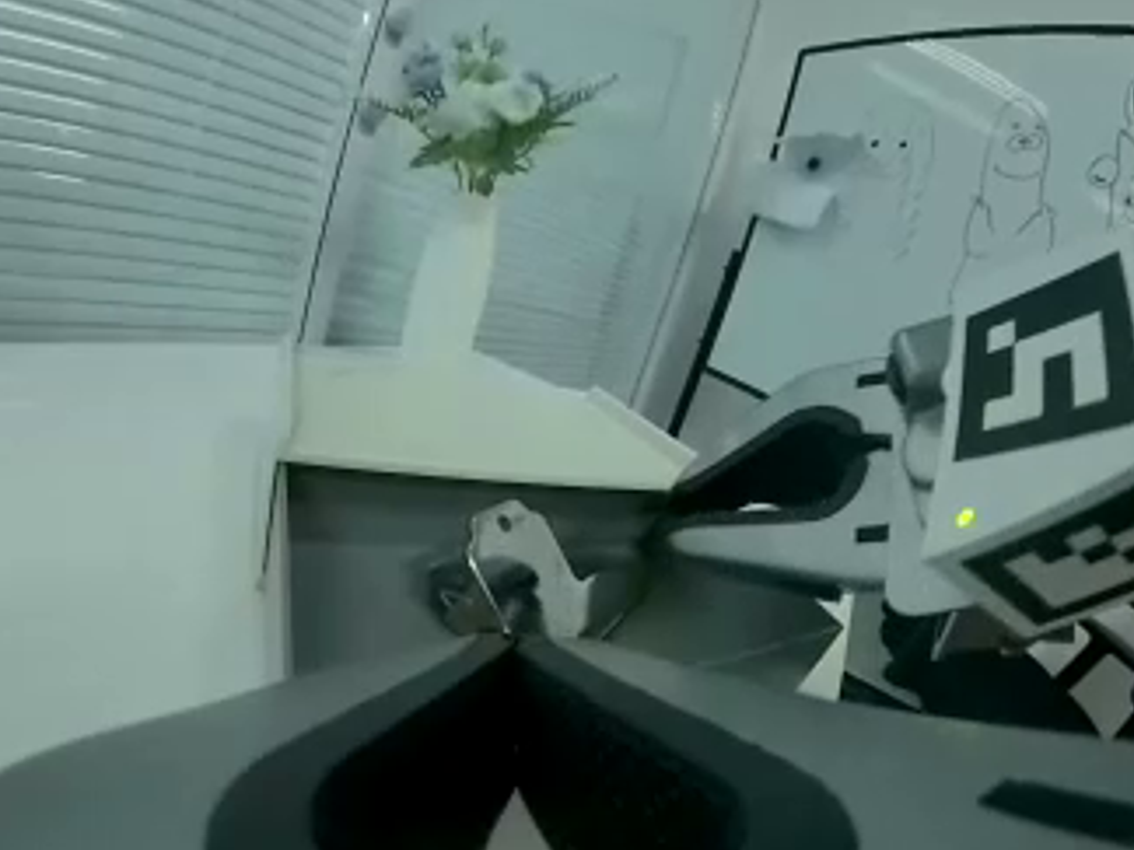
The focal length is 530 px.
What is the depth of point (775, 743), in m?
0.062
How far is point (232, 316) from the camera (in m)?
0.542
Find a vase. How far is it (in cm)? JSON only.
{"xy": [449, 299], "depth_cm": 49.7}
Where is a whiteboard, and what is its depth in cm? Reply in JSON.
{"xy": [953, 155], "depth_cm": 80.2}
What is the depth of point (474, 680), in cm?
9.1
